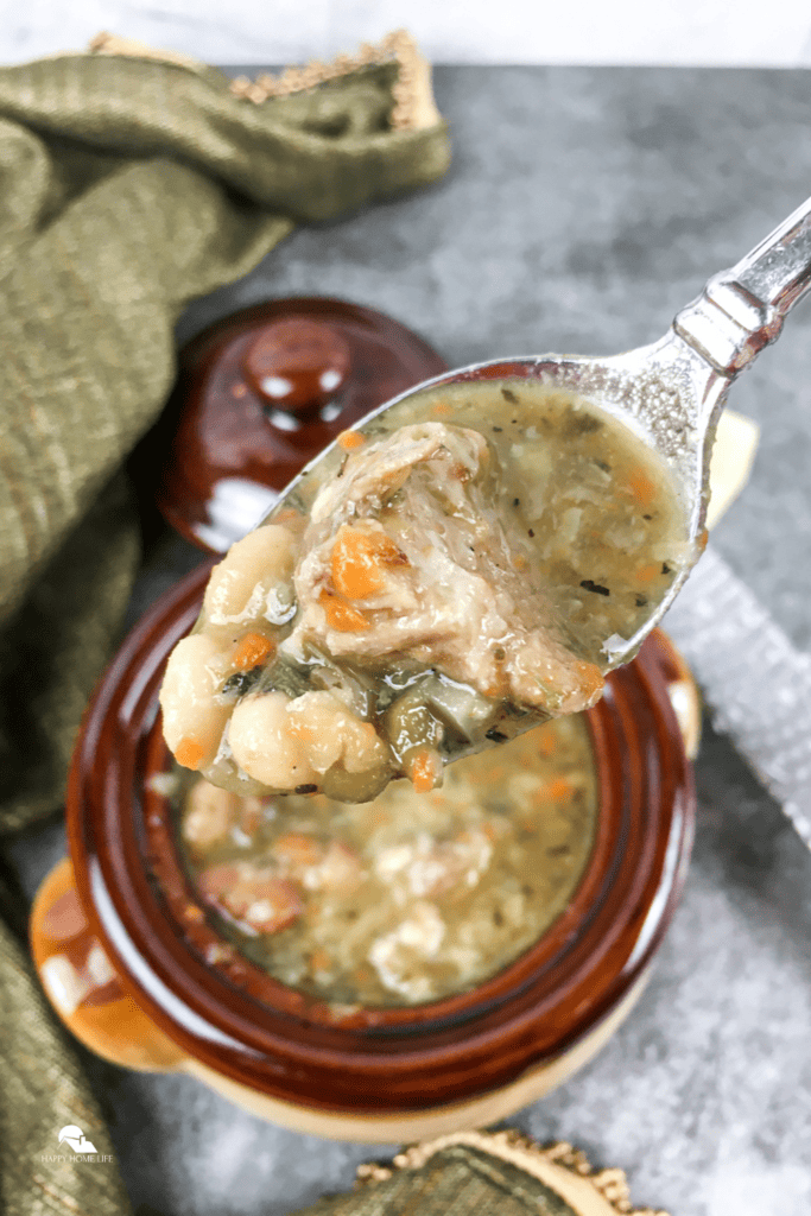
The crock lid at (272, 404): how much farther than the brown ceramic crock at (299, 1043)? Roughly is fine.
0.05 m

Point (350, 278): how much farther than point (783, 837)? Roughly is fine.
0.06 m

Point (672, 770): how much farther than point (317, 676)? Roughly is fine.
0.06 m

